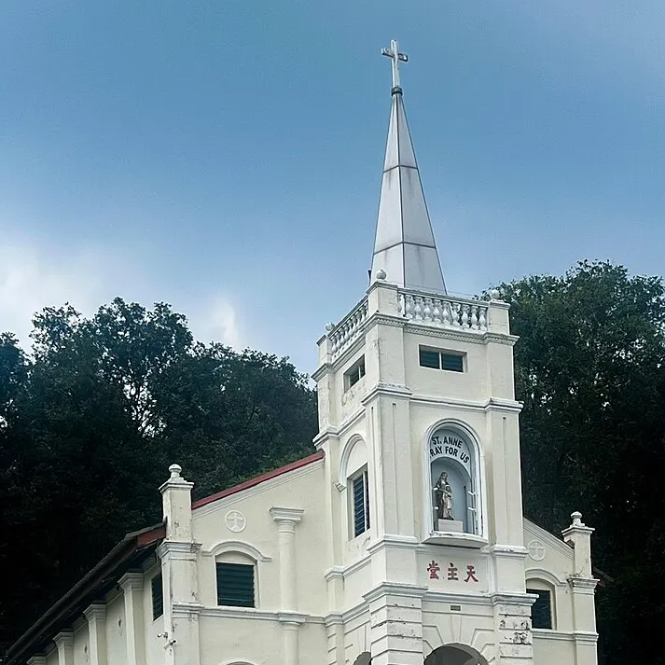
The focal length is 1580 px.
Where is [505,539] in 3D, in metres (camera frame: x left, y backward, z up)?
(-3.80, -34.56, -4.54)

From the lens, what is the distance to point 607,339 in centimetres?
5693

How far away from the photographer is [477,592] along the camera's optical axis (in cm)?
3395

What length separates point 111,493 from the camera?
54028mm

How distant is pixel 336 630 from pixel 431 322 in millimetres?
7131

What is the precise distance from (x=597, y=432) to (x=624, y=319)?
7284 mm

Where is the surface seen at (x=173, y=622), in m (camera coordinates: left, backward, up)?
(3.36, -33.36, -6.11)

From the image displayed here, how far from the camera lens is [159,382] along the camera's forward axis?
6474 centimetres

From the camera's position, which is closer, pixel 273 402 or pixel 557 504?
pixel 557 504

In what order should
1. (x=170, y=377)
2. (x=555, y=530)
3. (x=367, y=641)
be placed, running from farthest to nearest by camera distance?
(x=170, y=377) → (x=555, y=530) → (x=367, y=641)

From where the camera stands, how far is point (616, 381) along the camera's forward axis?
181 feet

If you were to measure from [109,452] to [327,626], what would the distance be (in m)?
22.1

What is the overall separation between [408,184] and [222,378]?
2941cm

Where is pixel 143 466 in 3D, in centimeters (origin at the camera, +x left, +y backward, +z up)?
(668, -5603, -474)

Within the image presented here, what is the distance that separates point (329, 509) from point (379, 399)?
130 inches

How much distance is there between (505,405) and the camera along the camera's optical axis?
3538cm

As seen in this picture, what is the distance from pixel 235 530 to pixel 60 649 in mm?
8928

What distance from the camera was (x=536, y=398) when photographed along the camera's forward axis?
57.4 meters

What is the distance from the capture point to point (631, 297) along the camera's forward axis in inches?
2344

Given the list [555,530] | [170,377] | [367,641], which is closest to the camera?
[367,641]

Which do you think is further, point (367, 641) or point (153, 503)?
point (153, 503)

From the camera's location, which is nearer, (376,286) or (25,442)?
(376,286)

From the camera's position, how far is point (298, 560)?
35223 mm
